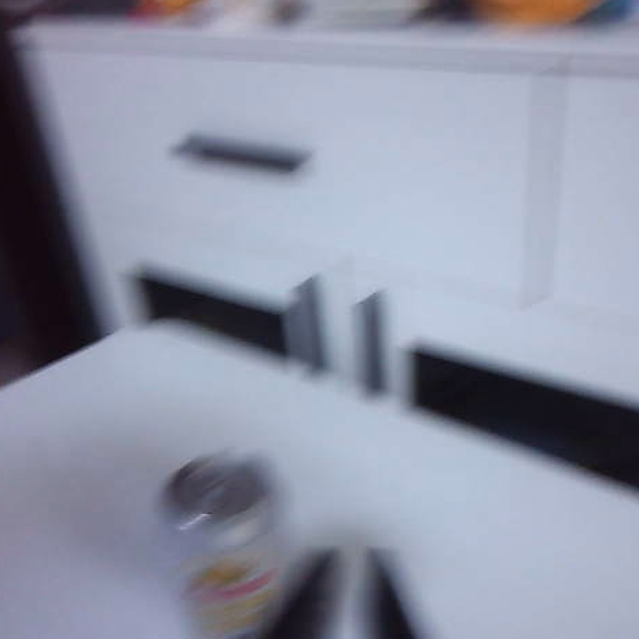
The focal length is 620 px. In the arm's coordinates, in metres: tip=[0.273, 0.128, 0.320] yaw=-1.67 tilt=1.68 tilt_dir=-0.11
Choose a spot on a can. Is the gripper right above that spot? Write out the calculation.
Can: pixel (224, 542)
Where the gripper would land: below the image
Gap right in the image ≈ -0.088 m
Gap up in the image ≈ 0.161 m
Image right, in the arm's axes = (cos(yaw), sin(yaw)) = (cos(-1.67), sin(-1.67)) = (-0.099, -0.995)
Image up, in the arm's axes = (-sin(yaw), cos(yaw)) = (0.995, -0.099)
Move = gap right × image right + gap up × image up = -0.088 × (-0.099, -0.995) + 0.161 × (0.995, -0.099) = (0.169, 0.072) m
New position = tip + move = (0.273, 0.128) + (0.169, 0.072) = (0.442, 0.200) m
Distance to move = √(0.169² + 0.072²) = 0.184 m
Lined up (within 0.02 m)? 0.184 ≥ 0.02, so no
